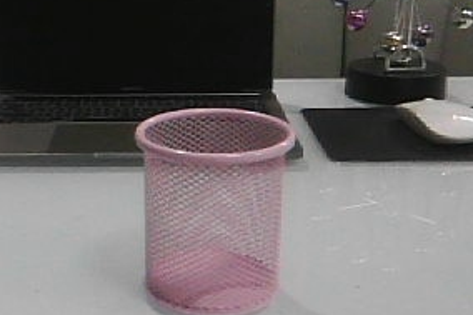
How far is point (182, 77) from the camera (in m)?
0.879
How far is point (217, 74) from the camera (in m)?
0.879
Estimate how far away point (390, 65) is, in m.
0.874
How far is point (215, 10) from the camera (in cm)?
86.6
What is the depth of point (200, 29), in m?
0.871
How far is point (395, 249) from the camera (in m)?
0.547
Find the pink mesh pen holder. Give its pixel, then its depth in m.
(214, 177), 0.427 m
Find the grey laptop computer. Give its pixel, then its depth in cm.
(110, 9), 86.9 cm
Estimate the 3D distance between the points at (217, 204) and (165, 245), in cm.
4.2
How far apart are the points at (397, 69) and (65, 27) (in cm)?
35.6
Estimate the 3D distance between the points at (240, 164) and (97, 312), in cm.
12.6
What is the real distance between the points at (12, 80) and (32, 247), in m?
0.374
